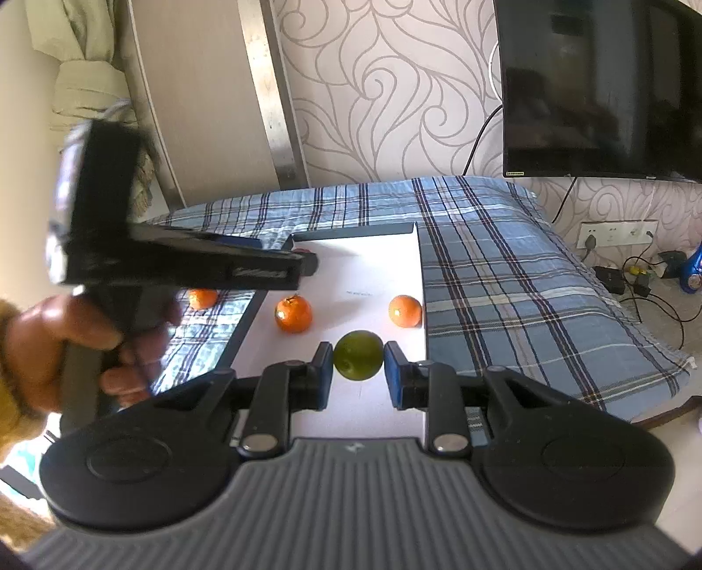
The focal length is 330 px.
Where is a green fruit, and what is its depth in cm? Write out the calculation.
Location: (358, 354)
Edge pixels: (358, 330), (358, 381)
Size in the image = 381 - 330 = 51 px
True size ≈ 2.4 cm
Depth = focal length * true size / size in the image = 330 * 2.4 / 51 = 15.5 cm
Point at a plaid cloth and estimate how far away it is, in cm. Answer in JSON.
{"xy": [492, 281], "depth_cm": 35.5}
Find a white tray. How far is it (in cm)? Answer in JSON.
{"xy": [373, 272], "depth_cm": 39.6}
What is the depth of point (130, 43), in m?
0.50
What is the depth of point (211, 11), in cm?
48.5
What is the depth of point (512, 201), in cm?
52.8
